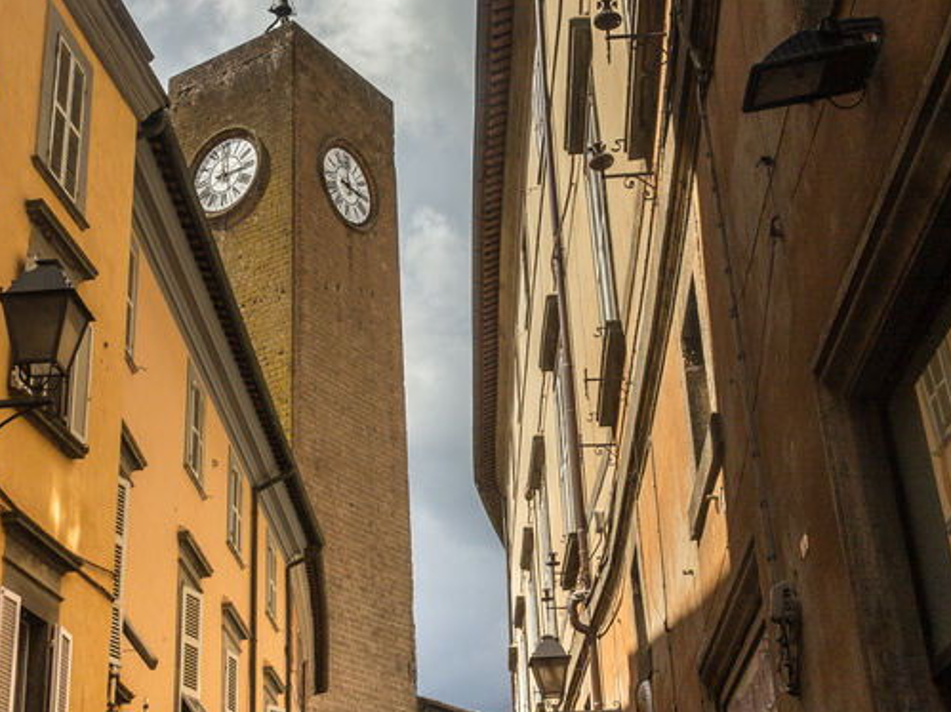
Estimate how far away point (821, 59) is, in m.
3.62
